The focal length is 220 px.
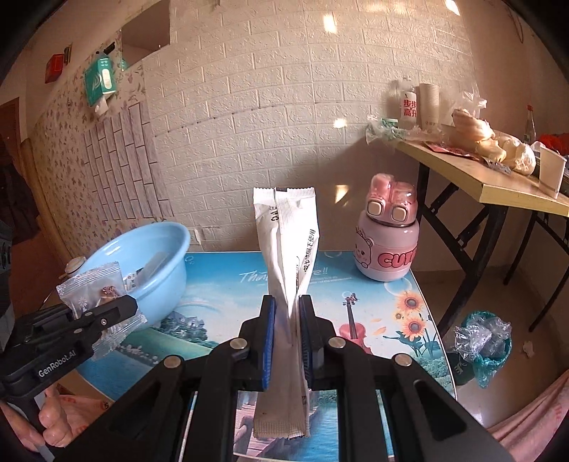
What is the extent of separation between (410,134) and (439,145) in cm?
7.8

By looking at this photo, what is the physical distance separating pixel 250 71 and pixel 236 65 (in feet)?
0.202

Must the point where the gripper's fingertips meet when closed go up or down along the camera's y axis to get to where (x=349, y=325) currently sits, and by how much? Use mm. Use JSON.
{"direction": "down", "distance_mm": 74}

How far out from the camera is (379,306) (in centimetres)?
29.2

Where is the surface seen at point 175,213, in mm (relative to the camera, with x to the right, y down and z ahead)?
(-532, -149, 954)

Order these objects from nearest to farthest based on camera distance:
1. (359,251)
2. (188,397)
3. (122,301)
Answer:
(188,397)
(122,301)
(359,251)

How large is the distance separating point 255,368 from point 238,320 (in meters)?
0.245

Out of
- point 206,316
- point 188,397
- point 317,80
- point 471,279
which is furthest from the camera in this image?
point 317,80

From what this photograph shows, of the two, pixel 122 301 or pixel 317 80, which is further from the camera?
pixel 317 80

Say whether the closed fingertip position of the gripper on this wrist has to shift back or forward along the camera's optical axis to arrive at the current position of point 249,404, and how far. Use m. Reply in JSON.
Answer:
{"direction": "forward", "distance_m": 0.058}

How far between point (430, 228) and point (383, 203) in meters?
0.753

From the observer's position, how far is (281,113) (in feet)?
2.180

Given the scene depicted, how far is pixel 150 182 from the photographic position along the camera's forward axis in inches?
34.22

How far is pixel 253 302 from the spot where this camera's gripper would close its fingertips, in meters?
0.209

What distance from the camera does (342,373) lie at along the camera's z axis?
0.062 meters

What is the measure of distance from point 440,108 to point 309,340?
853 mm

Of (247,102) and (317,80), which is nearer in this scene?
(317,80)

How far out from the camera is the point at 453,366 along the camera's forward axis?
0.456 metres

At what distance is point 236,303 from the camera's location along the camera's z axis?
32.5 centimetres

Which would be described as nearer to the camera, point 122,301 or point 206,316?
point 122,301

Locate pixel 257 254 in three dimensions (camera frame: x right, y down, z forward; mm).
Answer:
(-56, 21, 437)

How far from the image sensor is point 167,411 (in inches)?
1.63

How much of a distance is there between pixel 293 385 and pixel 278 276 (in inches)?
2.31

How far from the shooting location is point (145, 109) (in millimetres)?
667

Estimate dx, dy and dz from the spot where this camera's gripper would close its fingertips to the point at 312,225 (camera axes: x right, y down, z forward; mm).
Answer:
(19, -50, 31)

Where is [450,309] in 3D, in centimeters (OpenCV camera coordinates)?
(43.7, 17.3, 43.7)

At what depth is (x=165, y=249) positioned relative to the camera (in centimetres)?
39.5
